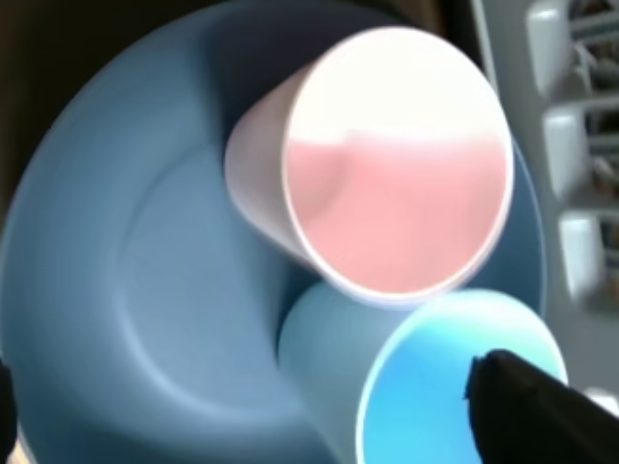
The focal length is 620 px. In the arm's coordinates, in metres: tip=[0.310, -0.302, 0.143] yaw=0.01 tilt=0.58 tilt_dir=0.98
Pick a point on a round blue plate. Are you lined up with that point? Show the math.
Round blue plate: pixel (146, 290)
Where the gripper would land: (103, 263)
Gap right in the picture ≈ 0.017 m
Gap up in the picture ≈ -0.011 m
Picture right, in the arm's axes = (cos(yaw), sin(yaw)) = (cos(0.01), sin(0.01)) = (1.000, 0.010)
Picture up, in the arm's axes = (-sin(yaw), cos(yaw)) = (-0.010, 1.000)
Move = gap right × picture right + gap up × picture up = 0.017 × (1.000, 0.010) + (-0.011) × (-0.010, 1.000) = (0.017, -0.011) m
Target = tip + move = (0.310, -0.302) + (0.017, -0.011) = (0.327, -0.313) m
Length of the move = √(0.017² + (-0.011)²) = 0.02025 m
Lined up (within 0.02 m)? 0.02025 ≥ 0.02, so no
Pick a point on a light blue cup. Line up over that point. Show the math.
Light blue cup: pixel (373, 362)
Where the gripper would land: (103, 263)
Gap right in the picture ≈ 0.063 m
Gap up in the picture ≈ -0.019 m
Picture right, in the arm's axes = (cos(yaw), sin(yaw)) = (cos(0.01), sin(0.01)) = (1.000, 0.010)
Picture up, in the arm's axes = (-sin(yaw), cos(yaw)) = (-0.010, 1.000)
Move = gap right × picture right + gap up × picture up = 0.063 × (1.000, 0.010) + (-0.019) × (-0.010, 1.000) = (0.063, -0.018) m
Target = tip + move = (0.310, -0.302) + (0.063, -0.018) = (0.373, -0.320) m
Length of the move = √(0.063² + (-0.018)²) = 0.066 m
Lined up already (within 0.02 m)? 0.066 ≥ 0.02, so no
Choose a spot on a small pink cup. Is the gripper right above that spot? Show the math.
Small pink cup: pixel (415, 230)
Where the gripper would land: (103, 263)
Gap right in the picture ≈ 0.083 m
Gap up in the picture ≈ 0.016 m
Picture right, in the arm's axes = (cos(yaw), sin(yaw)) = (cos(0.01), sin(0.01)) = (1.000, 0.010)
Picture up, in the arm's axes = (-sin(yaw), cos(yaw)) = (-0.010, 1.000)
Move = gap right × picture right + gap up × picture up = 0.083 × (1.000, 0.010) + 0.016 × (-0.010, 1.000) = (0.083, 0.017) m
Target = tip + move = (0.310, -0.302) + (0.083, 0.017) = (0.393, -0.285) m
Length of the move = √(0.083² + 0.017²) = 0.085 m
Lined up (within 0.02 m)? 0.085 ≥ 0.02, so no
